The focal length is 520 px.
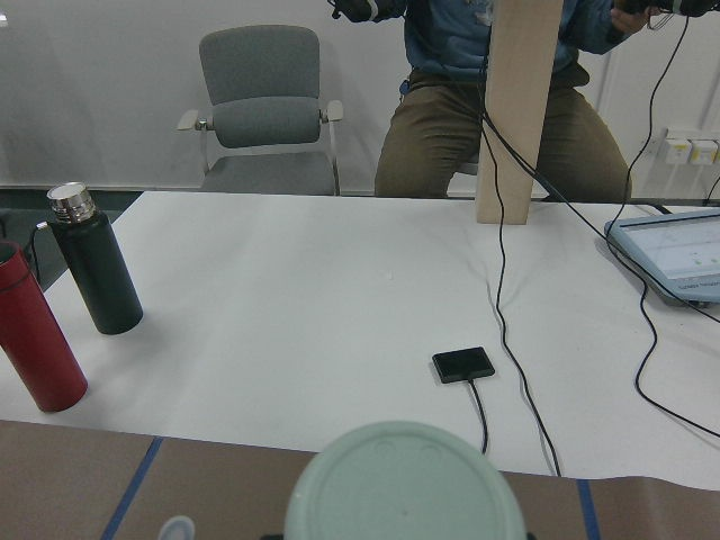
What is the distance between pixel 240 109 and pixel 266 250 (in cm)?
125.2

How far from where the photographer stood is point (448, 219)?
1.032m

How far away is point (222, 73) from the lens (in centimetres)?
198.8

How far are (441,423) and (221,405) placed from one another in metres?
0.284

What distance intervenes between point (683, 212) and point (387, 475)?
102.5cm

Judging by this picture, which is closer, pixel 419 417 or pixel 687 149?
pixel 419 417

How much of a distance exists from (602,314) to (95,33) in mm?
2296

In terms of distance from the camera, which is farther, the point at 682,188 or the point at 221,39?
the point at 682,188

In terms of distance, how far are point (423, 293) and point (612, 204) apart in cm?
48.4

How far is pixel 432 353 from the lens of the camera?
740 millimetres

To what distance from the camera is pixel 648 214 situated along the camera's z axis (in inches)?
39.15

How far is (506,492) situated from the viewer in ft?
0.397

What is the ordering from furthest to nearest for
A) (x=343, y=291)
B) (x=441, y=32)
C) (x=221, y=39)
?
(x=221, y=39), (x=441, y=32), (x=343, y=291)

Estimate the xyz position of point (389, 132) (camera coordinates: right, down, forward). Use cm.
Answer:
(7.1, -33.4, 124.4)

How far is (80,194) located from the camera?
676mm

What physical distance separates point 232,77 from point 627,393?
1.811 m

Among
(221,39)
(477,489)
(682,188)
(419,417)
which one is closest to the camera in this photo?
(477,489)

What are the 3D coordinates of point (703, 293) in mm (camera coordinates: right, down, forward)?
(510, 31, 773)

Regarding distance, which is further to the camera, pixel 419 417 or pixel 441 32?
pixel 441 32

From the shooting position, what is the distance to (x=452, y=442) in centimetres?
13.0

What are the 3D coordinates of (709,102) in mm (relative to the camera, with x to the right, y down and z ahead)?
(1429, -693, 2125)

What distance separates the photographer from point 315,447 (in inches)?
24.52

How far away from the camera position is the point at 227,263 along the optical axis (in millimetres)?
939
